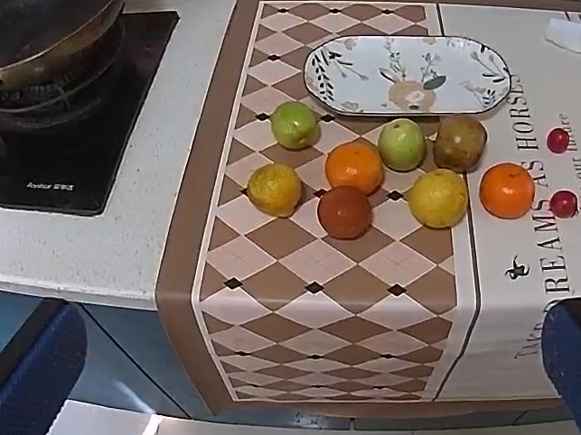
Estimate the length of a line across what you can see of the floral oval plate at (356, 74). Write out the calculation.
Actual size ~ 28.1 cm
Edges: (303, 74), (509, 77)
Size in the image = sqrt((509 - 303)**2 + (77 - 74)**2) = 206 px
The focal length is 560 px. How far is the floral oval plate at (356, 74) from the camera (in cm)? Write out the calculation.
Distance = focal length * actual size / size in the image = 560 * 28.1 / 206 = 76.4 cm
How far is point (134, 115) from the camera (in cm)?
72.9
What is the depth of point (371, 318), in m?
0.541
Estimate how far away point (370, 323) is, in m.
0.548
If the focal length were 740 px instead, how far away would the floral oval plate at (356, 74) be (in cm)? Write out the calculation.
Distance = focal length * actual size / size in the image = 740 * 28.1 / 206 = 100.9 cm
